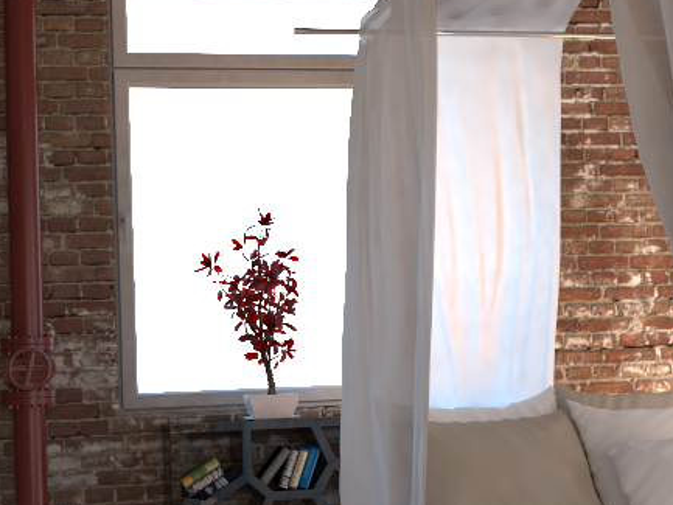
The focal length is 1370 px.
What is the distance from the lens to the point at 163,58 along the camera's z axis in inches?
220

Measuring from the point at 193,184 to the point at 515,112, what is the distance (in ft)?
5.34

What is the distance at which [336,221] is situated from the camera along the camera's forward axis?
5.72 m

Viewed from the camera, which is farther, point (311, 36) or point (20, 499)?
point (311, 36)

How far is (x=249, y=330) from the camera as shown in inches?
209

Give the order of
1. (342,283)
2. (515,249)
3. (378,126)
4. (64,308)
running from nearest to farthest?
1. (378,126)
2. (515,249)
3. (64,308)
4. (342,283)

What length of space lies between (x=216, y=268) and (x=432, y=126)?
2.07 meters

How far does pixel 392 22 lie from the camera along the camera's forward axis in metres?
3.92

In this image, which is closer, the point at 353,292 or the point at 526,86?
the point at 353,292

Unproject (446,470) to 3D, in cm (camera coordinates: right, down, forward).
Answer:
(33, 64, 400)

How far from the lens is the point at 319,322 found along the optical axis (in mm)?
5660

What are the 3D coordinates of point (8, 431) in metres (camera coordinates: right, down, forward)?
(-1.26, 0.69, 5.24)

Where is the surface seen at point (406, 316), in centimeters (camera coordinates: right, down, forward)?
(20, 18, 389)

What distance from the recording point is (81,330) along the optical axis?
534cm

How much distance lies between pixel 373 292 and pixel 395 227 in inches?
9.4

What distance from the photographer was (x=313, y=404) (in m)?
5.62

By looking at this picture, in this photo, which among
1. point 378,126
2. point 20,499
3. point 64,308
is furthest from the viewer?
point 64,308

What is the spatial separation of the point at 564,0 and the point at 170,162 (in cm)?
187

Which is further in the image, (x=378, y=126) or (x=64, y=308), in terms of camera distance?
(x=64, y=308)

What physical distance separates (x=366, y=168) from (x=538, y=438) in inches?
38.0

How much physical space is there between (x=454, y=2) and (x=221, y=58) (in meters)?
1.60

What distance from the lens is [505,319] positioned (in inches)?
171

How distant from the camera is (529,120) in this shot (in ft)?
14.7
